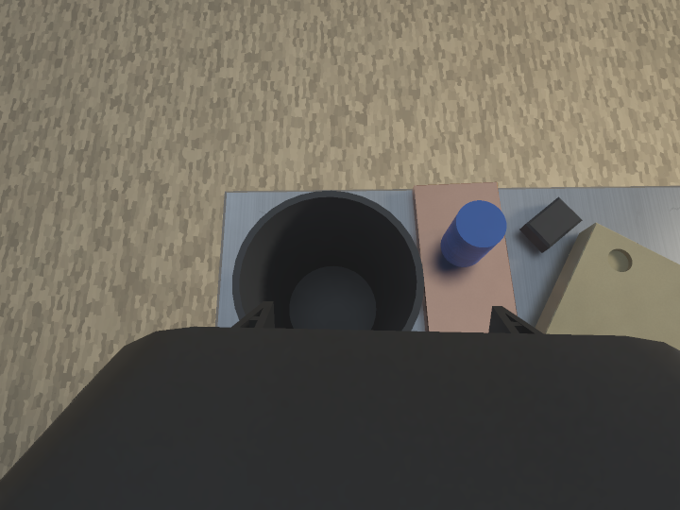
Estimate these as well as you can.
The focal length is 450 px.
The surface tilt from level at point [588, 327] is 0 degrees.
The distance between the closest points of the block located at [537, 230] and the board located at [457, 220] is 1.1 centimetres.
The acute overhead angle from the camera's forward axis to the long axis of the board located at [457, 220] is 0 degrees.
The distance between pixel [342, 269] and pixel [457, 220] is 7.2 centimetres.
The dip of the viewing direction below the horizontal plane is 74 degrees.
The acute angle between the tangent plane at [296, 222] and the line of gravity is 9 degrees.
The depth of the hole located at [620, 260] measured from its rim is 0.3 centimetres.
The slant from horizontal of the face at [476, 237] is 0 degrees.
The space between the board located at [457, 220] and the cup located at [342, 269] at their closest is 2.2 centimetres.
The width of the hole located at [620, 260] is 1.3 centimetres.
